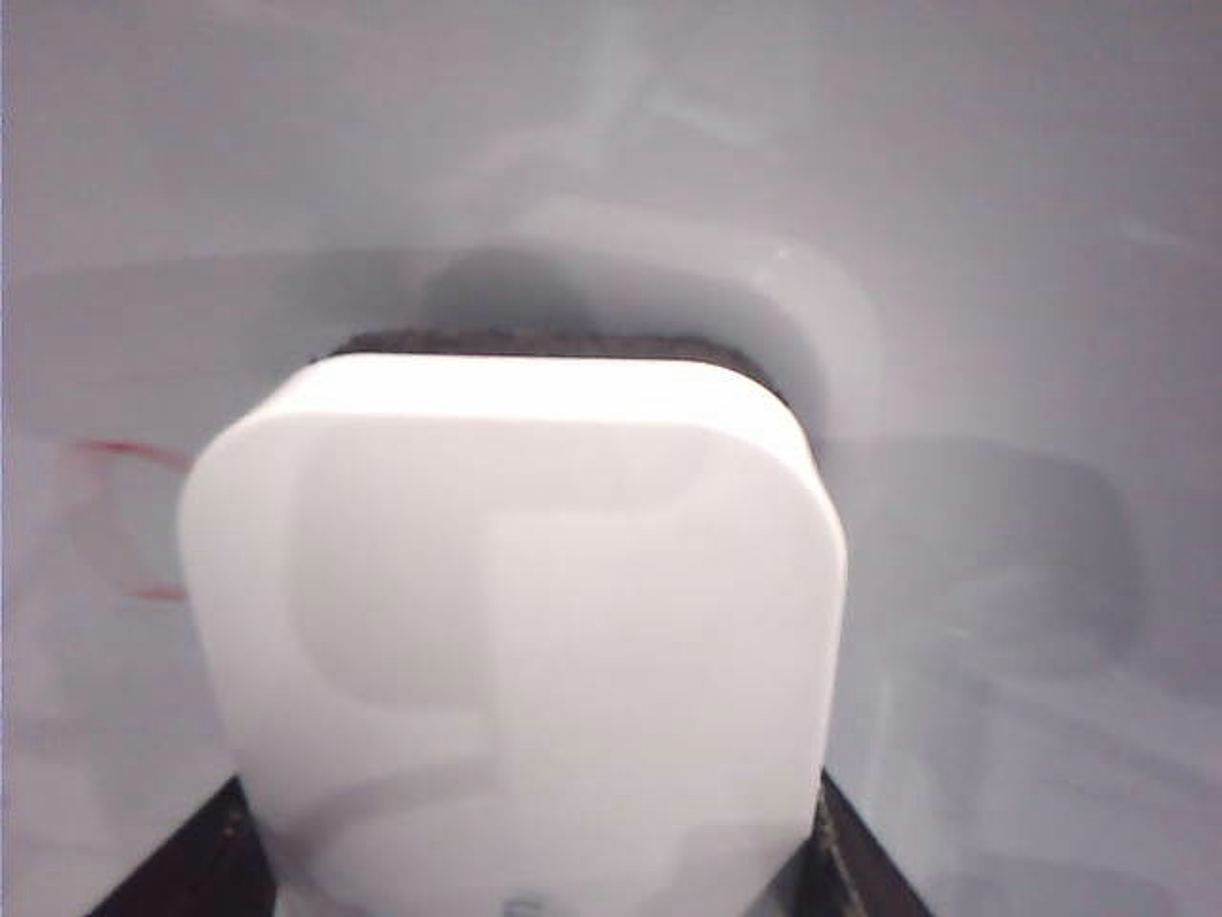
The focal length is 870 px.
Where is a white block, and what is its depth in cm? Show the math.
Pixel: (516, 650)
Edge pixels: (199, 635), (839, 635)
Span in the image = 839 - 199 = 640 px
True span ≈ 5.7 cm
Distance = focal length * true span / span in the image = 870 * 5.7 / 640 = 7.7 cm
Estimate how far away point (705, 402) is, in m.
0.072
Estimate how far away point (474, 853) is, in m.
0.090
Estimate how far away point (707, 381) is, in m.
0.076
